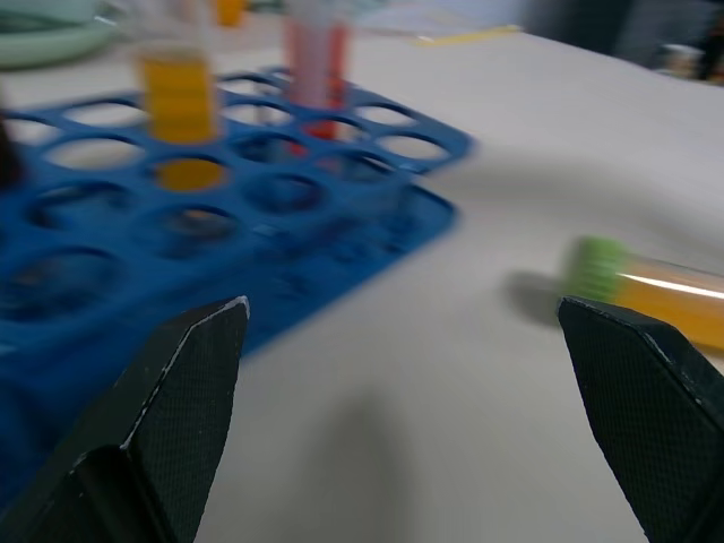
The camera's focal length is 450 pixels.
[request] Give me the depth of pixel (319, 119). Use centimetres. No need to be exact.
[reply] Around 21 centimetres.
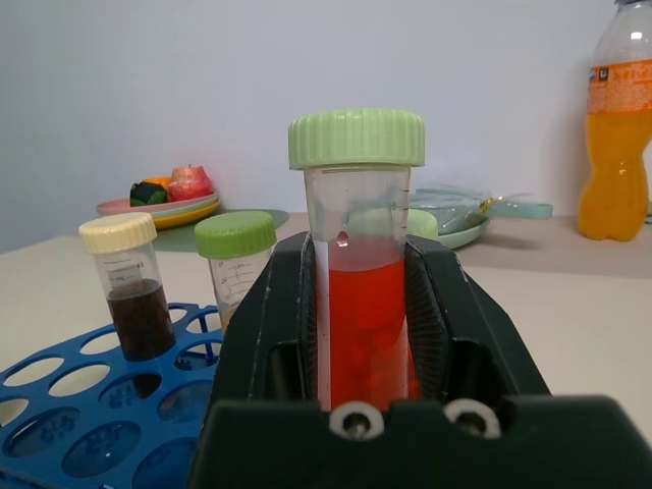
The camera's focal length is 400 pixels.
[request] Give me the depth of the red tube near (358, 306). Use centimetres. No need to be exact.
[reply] Around 9 centimetres.
